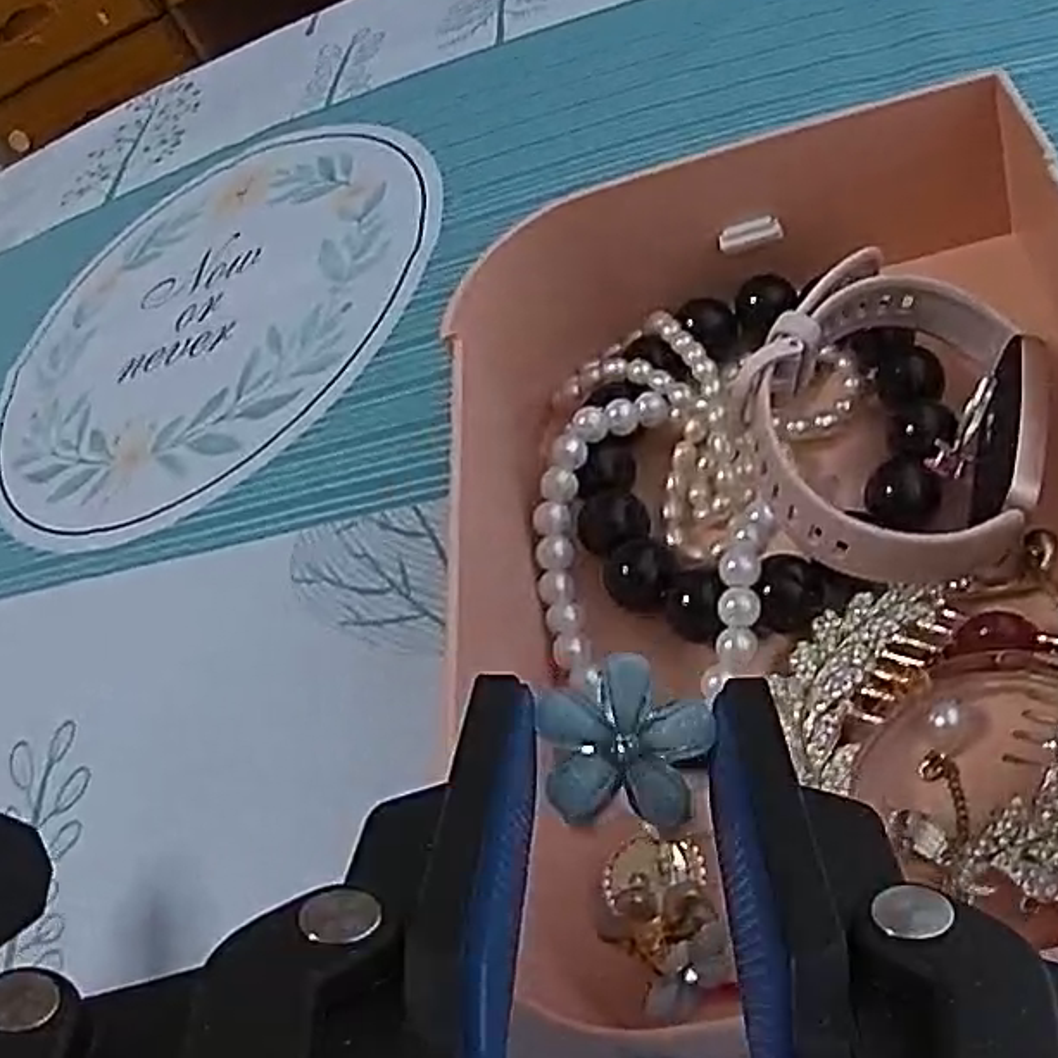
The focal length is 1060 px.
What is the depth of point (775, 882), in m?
0.085
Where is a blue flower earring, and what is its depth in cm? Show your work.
Position in the image: (613, 737)
Edges: (616, 794), (631, 655)
Apparent span = sqrt((631 - 616)^2 + (794 - 655)^2) = 140 px
Real span: about 1.7 cm
Depth = focal length * real span / apparent span = 1060 * 1.7 / 140 = 12.9 cm
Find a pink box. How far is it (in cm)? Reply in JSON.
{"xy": [948, 176], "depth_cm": 23.4}
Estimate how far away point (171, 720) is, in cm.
24.7
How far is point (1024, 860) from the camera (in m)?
0.148
